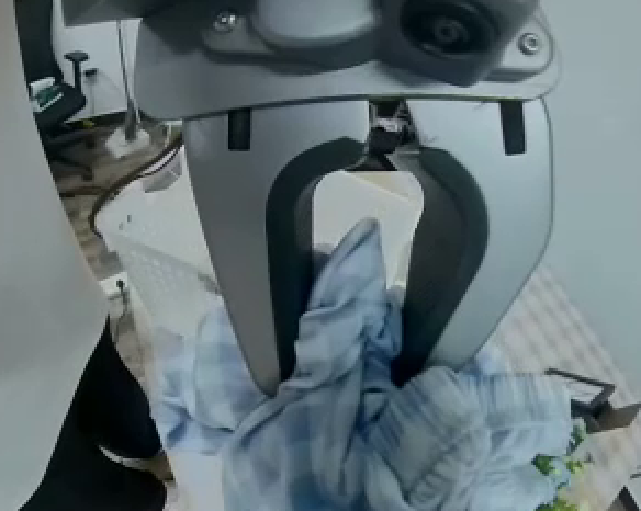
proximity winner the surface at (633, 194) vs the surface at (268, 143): surface at (268, 143)
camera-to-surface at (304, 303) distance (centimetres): 10.9
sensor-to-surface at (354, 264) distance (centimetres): 10.9
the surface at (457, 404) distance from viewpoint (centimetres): 9.1
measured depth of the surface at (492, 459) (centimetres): 8.7
